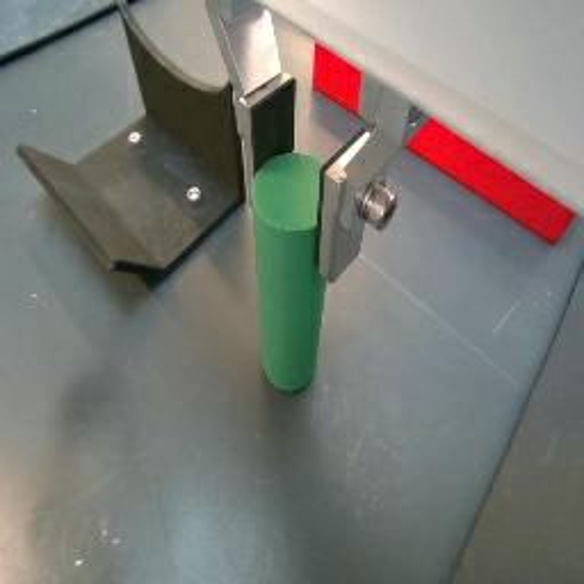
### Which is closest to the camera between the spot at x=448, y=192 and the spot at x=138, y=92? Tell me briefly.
The spot at x=448, y=192 is nearer the lens.

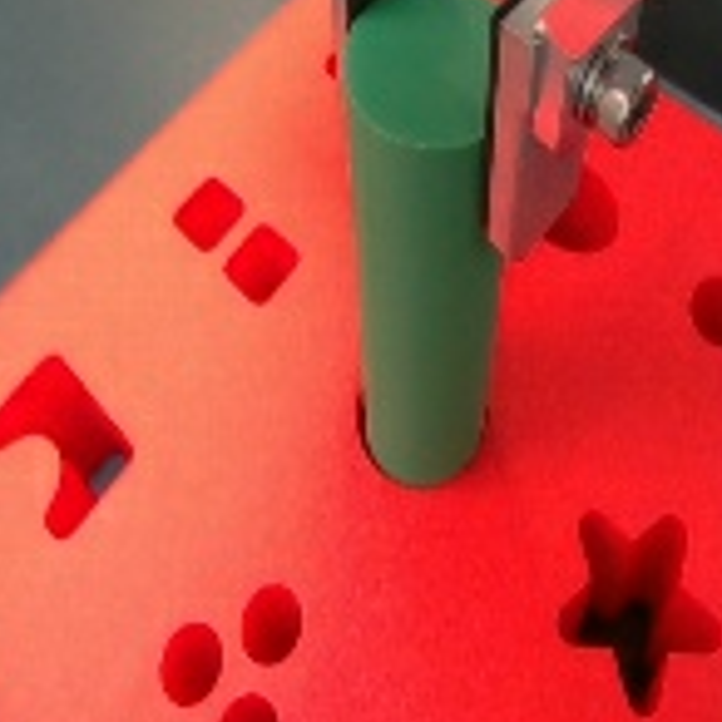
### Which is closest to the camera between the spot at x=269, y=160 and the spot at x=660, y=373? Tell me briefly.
The spot at x=660, y=373 is nearer the lens.

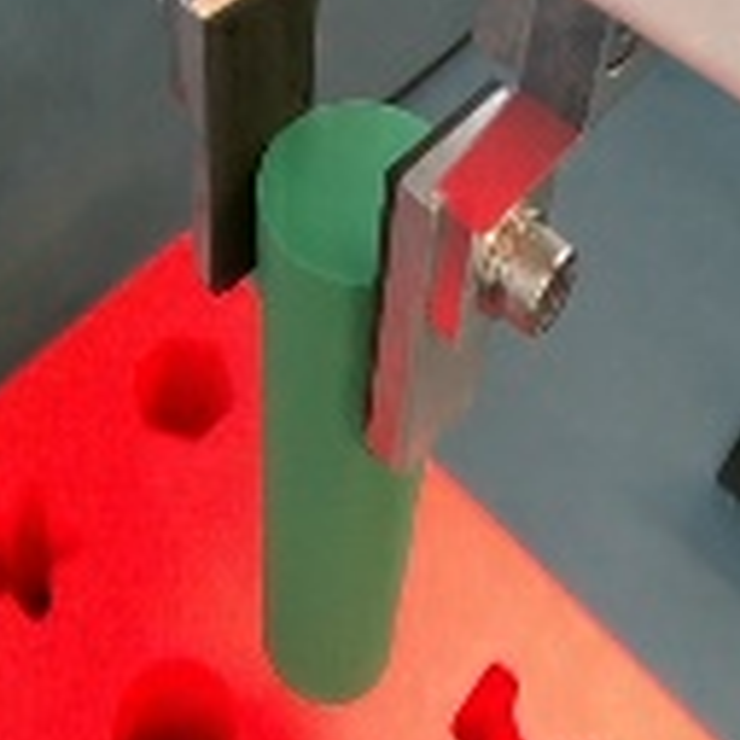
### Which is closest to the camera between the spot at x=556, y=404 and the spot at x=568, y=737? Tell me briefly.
The spot at x=568, y=737 is nearer the lens.

